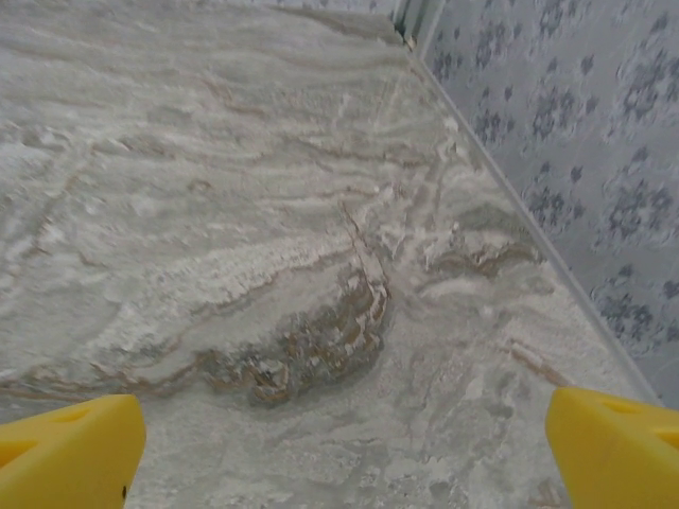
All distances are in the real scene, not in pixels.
distance from point (524,111) to point (417,404) is roughly 310 mm
How much farther point (508,125) is than point (140,109) from the camera: 108 mm.
For point (91,325) versus point (640,327), closer to the camera is point (91,325).
From the look of it, point (417,404) is 216 mm from the camera.
